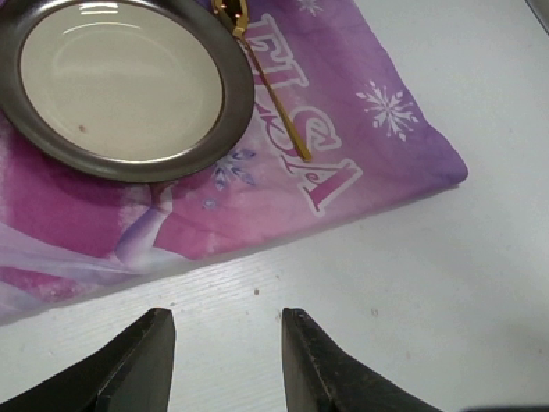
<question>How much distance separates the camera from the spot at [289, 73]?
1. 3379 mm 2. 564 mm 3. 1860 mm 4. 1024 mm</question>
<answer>2. 564 mm</answer>
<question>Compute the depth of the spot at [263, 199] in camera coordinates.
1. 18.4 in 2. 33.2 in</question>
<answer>1. 18.4 in</answer>
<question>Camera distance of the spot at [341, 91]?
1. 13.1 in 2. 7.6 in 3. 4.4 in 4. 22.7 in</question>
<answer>4. 22.7 in</answer>
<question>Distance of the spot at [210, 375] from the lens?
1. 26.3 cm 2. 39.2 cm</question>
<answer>2. 39.2 cm</answer>
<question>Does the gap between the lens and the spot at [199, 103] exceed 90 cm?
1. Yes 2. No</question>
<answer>2. No</answer>
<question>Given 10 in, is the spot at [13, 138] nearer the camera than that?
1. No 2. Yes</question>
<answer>1. No</answer>
